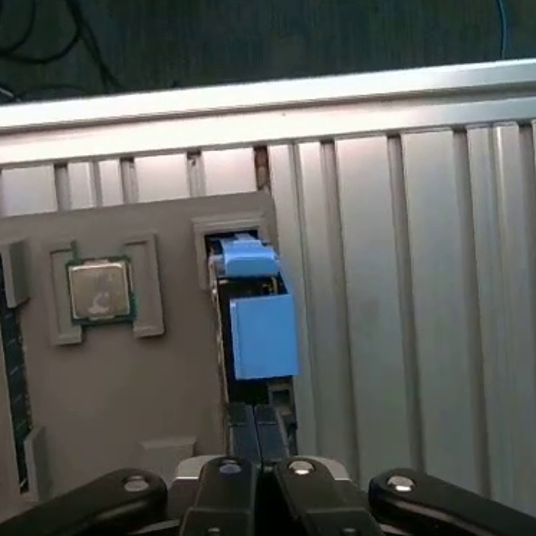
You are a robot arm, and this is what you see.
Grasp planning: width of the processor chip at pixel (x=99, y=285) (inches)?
1.3 in or so.
